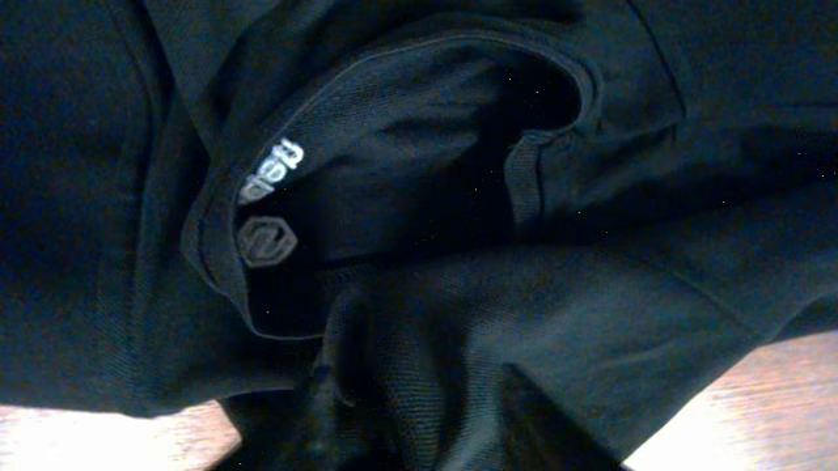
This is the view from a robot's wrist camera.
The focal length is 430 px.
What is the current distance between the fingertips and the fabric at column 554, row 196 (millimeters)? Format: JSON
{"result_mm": 81}
